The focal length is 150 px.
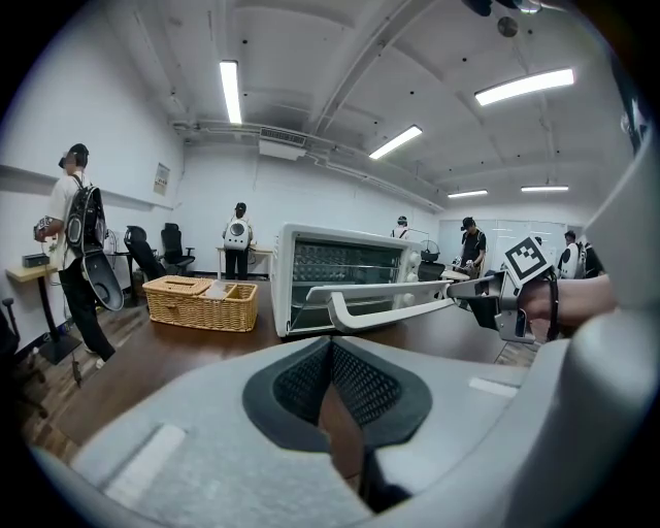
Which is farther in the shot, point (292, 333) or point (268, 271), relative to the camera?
point (268, 271)

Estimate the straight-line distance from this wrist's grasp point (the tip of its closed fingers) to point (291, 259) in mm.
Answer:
221

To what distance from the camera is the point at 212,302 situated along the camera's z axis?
313 millimetres

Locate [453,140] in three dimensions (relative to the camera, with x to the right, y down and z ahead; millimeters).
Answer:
(2700, -2628, 2319)

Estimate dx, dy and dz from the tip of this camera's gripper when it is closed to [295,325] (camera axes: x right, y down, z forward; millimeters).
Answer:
(-86, 96, 234)

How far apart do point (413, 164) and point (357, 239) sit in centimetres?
494.6

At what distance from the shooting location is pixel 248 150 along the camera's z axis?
290.2 centimetres

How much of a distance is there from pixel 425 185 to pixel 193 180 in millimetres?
6586

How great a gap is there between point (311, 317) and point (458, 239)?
604.1cm

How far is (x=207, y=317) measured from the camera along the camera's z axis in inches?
12.33

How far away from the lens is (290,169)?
3344mm

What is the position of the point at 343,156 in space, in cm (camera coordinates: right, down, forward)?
(37.8, -263.2, 344.6)

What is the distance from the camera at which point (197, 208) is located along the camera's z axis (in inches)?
106.74

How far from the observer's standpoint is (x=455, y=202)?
4608 millimetres

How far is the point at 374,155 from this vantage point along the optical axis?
8.937ft

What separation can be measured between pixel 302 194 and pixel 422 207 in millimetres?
4311

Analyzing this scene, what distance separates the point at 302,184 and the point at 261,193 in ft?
3.276

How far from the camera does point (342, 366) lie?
3.62 inches

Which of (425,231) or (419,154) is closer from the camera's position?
(419,154)

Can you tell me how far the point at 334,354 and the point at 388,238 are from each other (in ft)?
1.158

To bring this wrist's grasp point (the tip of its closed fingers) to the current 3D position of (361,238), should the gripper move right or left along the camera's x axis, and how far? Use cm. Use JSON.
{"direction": "right", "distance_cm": 6.9}

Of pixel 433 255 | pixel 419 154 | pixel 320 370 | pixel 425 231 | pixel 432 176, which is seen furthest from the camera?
pixel 425 231

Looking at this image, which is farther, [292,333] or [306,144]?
[306,144]

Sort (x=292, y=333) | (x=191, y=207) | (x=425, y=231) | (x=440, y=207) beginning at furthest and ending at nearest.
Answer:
1. (x=425, y=231)
2. (x=440, y=207)
3. (x=191, y=207)
4. (x=292, y=333)

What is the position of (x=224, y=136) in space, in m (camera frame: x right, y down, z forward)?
(-2.332, -2.796, 2.523)

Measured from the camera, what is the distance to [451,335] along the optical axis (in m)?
0.393

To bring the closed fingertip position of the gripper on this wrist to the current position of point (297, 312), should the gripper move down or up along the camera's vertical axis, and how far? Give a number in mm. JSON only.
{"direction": "down", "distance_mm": 64}
